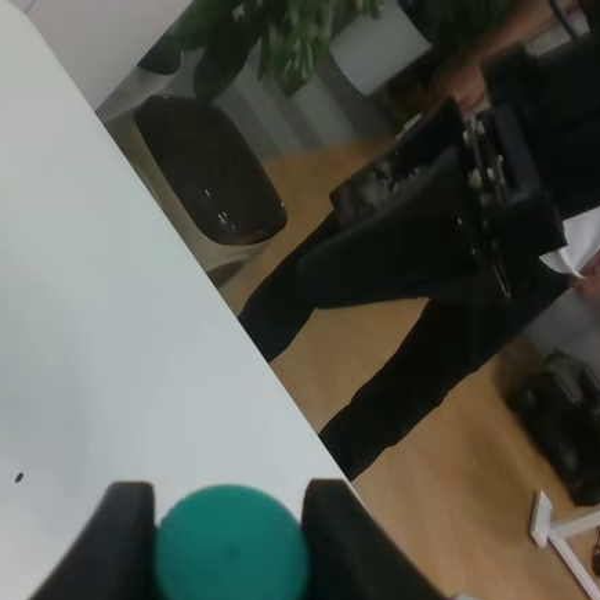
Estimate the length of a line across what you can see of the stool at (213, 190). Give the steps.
Actual size ≈ 31.3 cm
Endpoints: (150, 97), (257, 254)
Size in the image = √((257 - 150)² + (254 - 97)²) = 190 px
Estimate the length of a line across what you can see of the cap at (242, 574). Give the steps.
Actual size ≈ 1.9 cm
Endpoints: (155, 574), (308, 574)
Size in the image = 308 - 155 = 153 px
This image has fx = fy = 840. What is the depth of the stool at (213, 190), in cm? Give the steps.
Distance = focal length · actual size / size in the image = 840 · 31.3 / 190 = 138.4 cm
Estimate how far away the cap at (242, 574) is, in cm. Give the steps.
Distance = focal length · actual size / size in the image = 840 · 1.9 / 153 = 10.4 cm
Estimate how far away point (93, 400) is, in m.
0.529
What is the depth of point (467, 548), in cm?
211.2
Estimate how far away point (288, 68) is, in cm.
143.0
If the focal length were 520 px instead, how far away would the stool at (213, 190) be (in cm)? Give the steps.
Distance = focal length · actual size / size in the image = 520 · 31.3 / 190 = 85.7 cm
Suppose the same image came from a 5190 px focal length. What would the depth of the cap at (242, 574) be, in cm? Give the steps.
Distance = focal length · actual size / size in the image = 5190 · 1.9 / 153 = 64.5 cm
